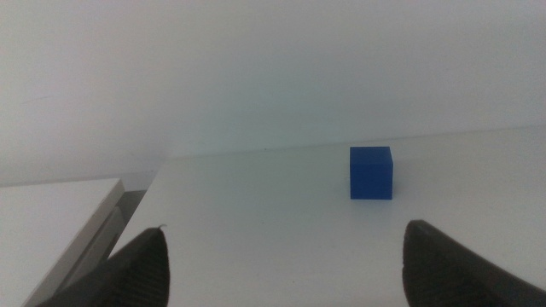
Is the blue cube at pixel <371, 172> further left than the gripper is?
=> no
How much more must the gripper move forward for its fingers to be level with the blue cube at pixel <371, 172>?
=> Roughly 12.9 inches ahead of the tips.
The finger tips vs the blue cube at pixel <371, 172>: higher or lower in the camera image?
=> In the camera image, the finger tips appear lower than the blue cube at pixel <371, 172>.
